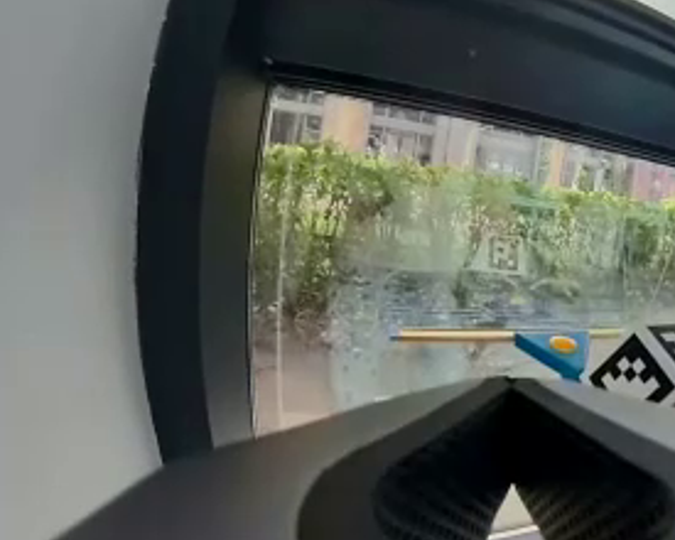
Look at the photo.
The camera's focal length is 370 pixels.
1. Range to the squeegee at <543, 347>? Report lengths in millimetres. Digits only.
337
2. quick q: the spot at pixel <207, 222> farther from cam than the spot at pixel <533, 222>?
nope
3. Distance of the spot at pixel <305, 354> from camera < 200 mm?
nope
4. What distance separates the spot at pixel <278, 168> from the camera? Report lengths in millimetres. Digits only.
369
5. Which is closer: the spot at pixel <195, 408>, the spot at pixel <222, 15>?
spot at pixel <222, 15>
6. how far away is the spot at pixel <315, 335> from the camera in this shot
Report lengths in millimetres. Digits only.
421
